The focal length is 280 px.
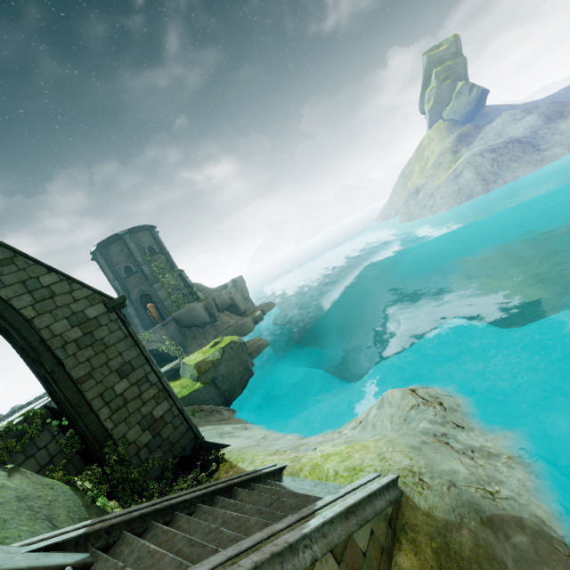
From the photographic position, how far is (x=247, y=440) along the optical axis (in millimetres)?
9711

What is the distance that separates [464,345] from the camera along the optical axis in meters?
10.1

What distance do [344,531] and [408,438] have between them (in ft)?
9.90

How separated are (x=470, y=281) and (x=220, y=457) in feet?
90.5

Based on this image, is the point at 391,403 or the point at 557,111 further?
the point at 557,111

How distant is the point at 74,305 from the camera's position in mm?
7391

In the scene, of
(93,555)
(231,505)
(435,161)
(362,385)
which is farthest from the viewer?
(435,161)

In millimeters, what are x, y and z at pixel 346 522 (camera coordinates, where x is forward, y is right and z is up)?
(3578, 777, -2980)

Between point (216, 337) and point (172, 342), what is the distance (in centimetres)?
418

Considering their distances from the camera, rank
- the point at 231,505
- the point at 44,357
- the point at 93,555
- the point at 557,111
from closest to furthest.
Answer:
the point at 93,555
the point at 231,505
the point at 44,357
the point at 557,111

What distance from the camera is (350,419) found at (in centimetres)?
932

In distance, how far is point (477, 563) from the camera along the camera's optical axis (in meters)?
3.75

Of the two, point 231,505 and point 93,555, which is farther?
point 231,505

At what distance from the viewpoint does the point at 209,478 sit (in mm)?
7117

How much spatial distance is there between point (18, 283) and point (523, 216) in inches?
1378

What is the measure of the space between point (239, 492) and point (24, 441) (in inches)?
221

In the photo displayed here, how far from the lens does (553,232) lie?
23.8 metres

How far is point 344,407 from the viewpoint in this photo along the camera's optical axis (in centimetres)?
1034

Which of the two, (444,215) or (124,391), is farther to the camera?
(444,215)

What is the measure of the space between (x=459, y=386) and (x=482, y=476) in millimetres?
3611

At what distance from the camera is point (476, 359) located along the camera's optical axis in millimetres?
9117

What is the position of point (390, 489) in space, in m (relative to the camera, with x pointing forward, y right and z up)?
(4.52, 1.67, -3.24)

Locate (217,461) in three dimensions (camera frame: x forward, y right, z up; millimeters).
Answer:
(7504, -1770, -4655)
